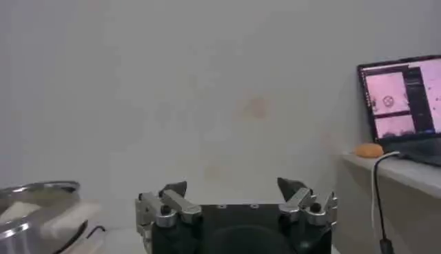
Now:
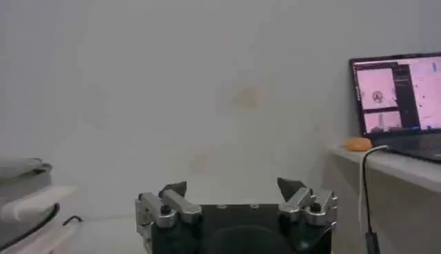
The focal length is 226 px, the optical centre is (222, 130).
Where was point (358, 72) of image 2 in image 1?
[367, 78]
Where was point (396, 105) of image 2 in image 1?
[408, 109]
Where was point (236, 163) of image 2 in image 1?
[248, 172]
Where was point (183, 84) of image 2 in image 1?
[195, 98]
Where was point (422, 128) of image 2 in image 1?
[437, 131]
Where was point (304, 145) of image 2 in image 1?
[316, 153]
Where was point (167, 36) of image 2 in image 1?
[178, 53]
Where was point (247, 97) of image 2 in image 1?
[257, 108]
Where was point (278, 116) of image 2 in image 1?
[288, 124]
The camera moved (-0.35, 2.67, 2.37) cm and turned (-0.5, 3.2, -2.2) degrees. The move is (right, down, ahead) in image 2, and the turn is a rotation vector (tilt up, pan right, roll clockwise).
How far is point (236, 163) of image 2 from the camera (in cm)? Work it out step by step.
In image 1: (248, 172)
Lens distortion: small
With the camera's turn undone = (248, 172) rotated by (0.5, -3.2, 2.2) degrees = (234, 170)
Shift in y = 170 - 163 = 7 px, too small to triangulate
Estimated depth ≈ 67.8 cm
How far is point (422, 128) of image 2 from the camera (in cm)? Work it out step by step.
In image 1: (437, 131)
Lens distortion: small
With the camera's turn undone = (437, 131) rotated by (0.5, -3.2, 2.2) degrees = (414, 137)
Shift in y = 137 - 128 = 9 px, too small to triangulate
Estimated depth ≈ 65.7 cm
